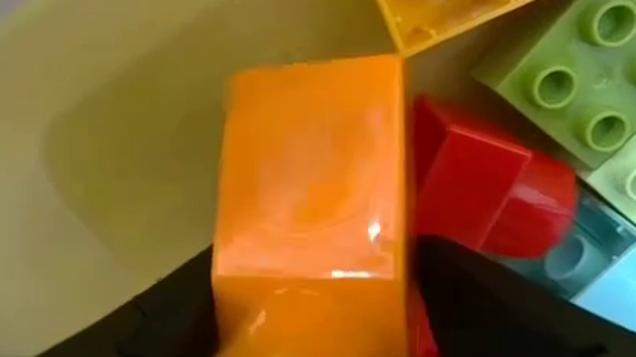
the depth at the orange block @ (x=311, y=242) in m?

0.076 meters.

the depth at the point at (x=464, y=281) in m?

0.087 meters.

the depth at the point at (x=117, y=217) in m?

0.140 meters.

